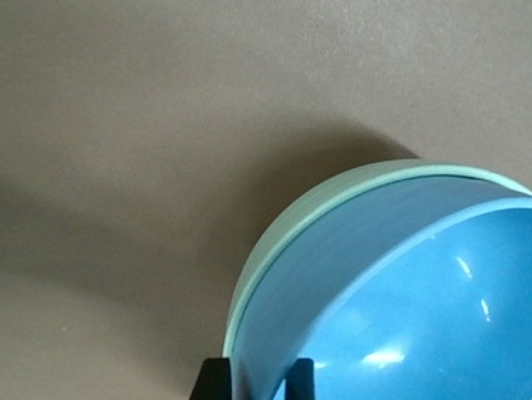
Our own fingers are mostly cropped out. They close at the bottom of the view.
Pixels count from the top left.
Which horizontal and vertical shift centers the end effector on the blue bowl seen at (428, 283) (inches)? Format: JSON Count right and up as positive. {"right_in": 2.6, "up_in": 0.4}
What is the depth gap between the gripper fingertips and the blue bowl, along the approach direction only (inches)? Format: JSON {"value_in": 3.0}
